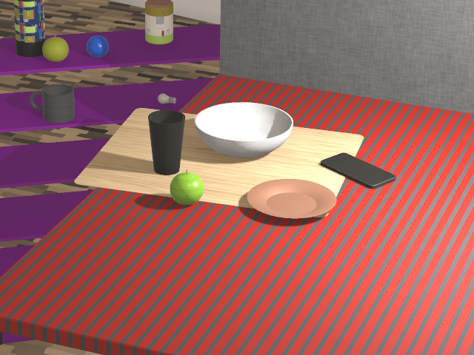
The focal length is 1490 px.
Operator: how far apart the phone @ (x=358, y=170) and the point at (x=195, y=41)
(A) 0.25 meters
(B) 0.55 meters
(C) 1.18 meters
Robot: C
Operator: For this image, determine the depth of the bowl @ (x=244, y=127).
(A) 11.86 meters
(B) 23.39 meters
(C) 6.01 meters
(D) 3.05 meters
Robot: D
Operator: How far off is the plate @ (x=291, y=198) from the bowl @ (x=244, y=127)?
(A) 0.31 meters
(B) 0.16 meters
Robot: A
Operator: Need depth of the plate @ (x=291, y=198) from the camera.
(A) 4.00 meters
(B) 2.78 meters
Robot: B
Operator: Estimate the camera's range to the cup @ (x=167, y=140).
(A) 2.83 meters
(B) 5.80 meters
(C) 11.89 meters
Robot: A
